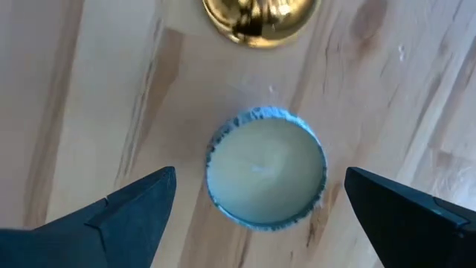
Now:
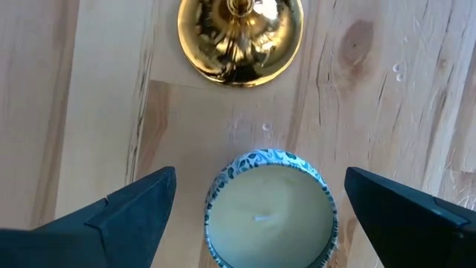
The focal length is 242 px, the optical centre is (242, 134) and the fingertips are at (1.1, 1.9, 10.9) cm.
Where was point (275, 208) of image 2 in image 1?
[271, 161]
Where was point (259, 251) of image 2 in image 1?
[252, 199]
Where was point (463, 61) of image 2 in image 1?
[462, 50]
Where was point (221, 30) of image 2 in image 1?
out of view
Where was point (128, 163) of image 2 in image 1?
[135, 108]
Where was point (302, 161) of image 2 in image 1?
[302, 121]
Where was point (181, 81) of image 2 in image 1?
[196, 31]
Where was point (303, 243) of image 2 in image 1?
[292, 194]
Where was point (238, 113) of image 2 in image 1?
[248, 71]
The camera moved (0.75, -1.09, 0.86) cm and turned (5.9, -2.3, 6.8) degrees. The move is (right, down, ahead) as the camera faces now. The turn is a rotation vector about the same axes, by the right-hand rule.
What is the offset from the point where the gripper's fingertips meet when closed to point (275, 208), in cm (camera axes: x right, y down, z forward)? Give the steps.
Match in image 1: (271, 161)
Lens distortion: small
Without the rotation = (271, 161) rotated by (-5.9, 2.3, -6.8) degrees = (286, 182)
Disparity in y = 182 - 208 = -26 px
Pixels from centre = 182 - 134 = 48 px
Depth = (focal length · move down - pixels from centre · move ahead) / disparity = (242 · (-1.09) - 48 · 0.86) / (-26) = (-263.78 - 41.28) / (-26) = -305.06 / (-26) = 11.7 cm
Right of the camera = (x - centre x) · depth / focal length = (275 - 242) · 11.7 / 242 = 1.6 cm
Down from the camera = (y - centre y) · depth / focal length = (208 - 134) · 11.7 / 242 = 3.6 cm
From the fingertips = (right, down, depth) - fingertips = (1.6, 3.6, 11.7) - (1.1, 1.9, 10.9) = (0.5, 1.7, 0.8) cm
Is that point where the fingertips would close? no
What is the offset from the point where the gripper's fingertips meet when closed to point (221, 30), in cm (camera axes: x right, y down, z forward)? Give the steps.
Match in image 1: out of view, so can't triangulate
Depth by eye ≈ 12.3 cm
Right of the camera = (x - centre x) · depth / focal length = (221 - 242) · 12.3 / 242 = -1.1 cm
Down from the camera = (y - centre y) · depth / focal length = (30 - 134) · 12.3 / 242 = -5.3 cm
From the fingertips = (right, down, depth) - fingertips = (-1.1, -5.3, 12.3) - (1.1, 1.9, 10.9) = (-2.2, -7.2, 1.4) cm
Is that point where the fingertips would close? no
